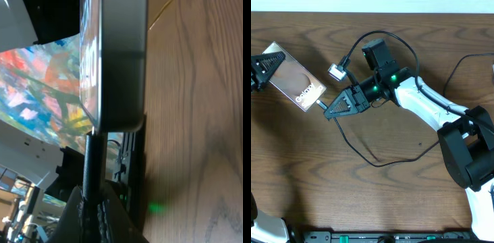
[INFO] camera-to-point at x=67, y=182 distance (inches): 14
[INFO] farthest of the charger @ x=123, y=67 and the point at x=143, y=228: point at x=143, y=228
[INFO] the point at x=65, y=156 z-depth (inches): 14
[INFO] the point at x=183, y=195 z-depth (inches): 13
[INFO] depth reading for the point at x=180, y=99 (inches): 17
[INFO] more distant of the point at x=44, y=21 / the point at x=104, y=194: point at x=44, y=21
